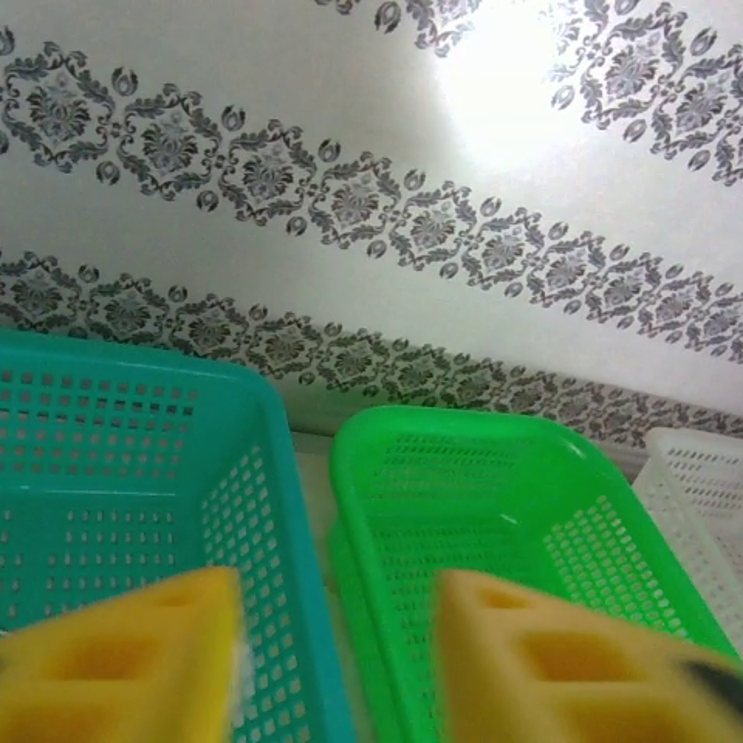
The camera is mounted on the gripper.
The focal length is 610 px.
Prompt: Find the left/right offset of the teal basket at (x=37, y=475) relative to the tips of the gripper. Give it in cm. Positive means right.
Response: -18.7

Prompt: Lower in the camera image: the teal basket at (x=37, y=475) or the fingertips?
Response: the fingertips

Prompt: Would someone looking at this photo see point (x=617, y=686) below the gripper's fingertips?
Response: yes

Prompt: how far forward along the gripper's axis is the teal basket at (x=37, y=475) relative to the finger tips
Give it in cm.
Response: 24.3

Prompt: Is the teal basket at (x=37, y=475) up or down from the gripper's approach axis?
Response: down

